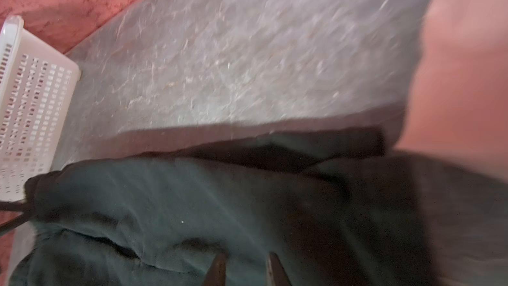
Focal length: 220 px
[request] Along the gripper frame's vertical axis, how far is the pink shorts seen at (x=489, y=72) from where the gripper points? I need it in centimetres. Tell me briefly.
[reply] It's 7.2 cm up.
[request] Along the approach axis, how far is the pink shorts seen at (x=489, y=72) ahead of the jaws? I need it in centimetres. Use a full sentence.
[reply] Projected onto the approach axis, the distance from the fingertips to the pink shorts seen at (x=489, y=72) comes to 3.0 cm.
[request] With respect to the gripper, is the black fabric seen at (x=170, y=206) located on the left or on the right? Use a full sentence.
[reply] Measured against the claw, the black fabric seen at (x=170, y=206) lies left.
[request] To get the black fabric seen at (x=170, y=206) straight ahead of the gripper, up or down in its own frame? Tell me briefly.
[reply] Go down.
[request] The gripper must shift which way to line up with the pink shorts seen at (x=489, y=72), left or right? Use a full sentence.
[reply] From the hand's current position, the pink shorts seen at (x=489, y=72) is to the right.
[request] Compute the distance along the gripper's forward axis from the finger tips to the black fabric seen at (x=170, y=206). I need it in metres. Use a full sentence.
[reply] The forward offset of the black fabric seen at (x=170, y=206) from the gripper's fingertips along the gripper's pointing direction is 0.086 m.
